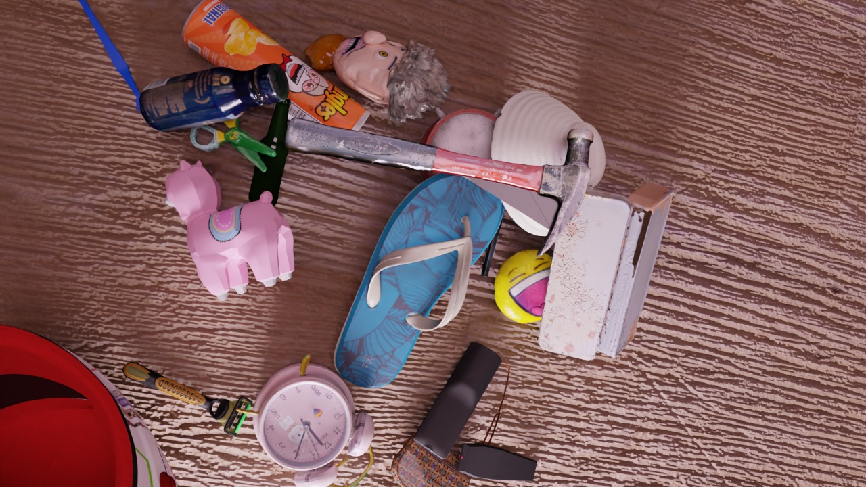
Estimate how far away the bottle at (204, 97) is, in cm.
66.3
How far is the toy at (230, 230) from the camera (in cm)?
68.0
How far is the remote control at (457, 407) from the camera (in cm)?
74.7
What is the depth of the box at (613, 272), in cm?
74.5
